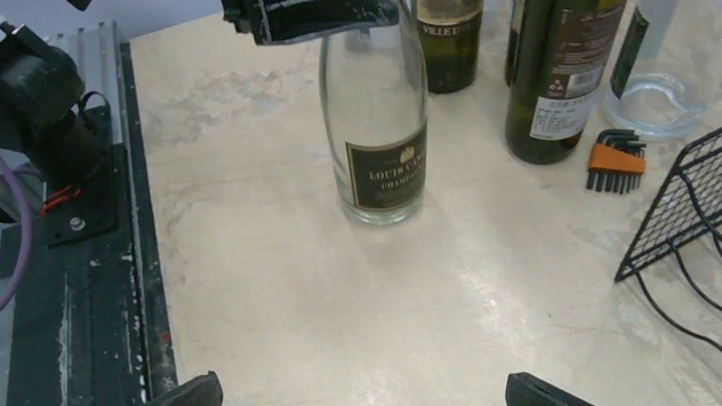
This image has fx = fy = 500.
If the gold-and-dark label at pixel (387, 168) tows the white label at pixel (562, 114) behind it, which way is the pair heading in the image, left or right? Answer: Left
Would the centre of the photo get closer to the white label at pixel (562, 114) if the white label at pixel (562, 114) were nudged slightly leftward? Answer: Yes
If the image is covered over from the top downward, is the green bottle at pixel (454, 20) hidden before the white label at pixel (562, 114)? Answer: Yes
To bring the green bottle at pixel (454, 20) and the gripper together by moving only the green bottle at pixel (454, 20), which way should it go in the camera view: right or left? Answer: Left
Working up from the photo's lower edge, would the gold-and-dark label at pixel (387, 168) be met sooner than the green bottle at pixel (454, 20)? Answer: Yes
